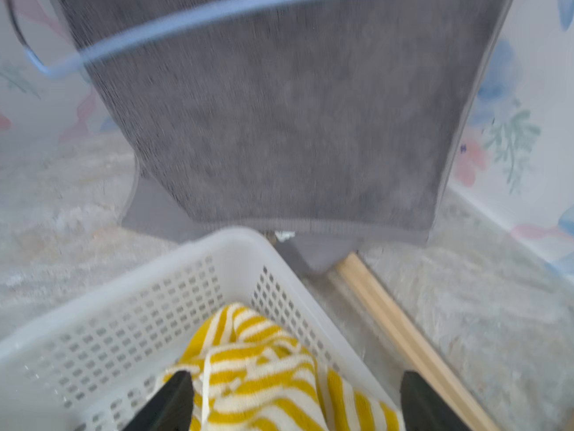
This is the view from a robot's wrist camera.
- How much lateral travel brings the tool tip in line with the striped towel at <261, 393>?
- 1.1 inches to the left
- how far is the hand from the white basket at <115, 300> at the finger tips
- 8.7 inches
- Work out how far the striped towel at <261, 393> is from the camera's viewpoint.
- 8.2 inches
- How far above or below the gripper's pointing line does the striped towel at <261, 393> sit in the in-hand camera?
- 4.2 inches down
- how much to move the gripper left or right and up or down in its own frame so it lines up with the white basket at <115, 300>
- 6.2 inches to the left, 3.2 inches down
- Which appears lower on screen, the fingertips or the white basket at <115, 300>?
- the fingertips
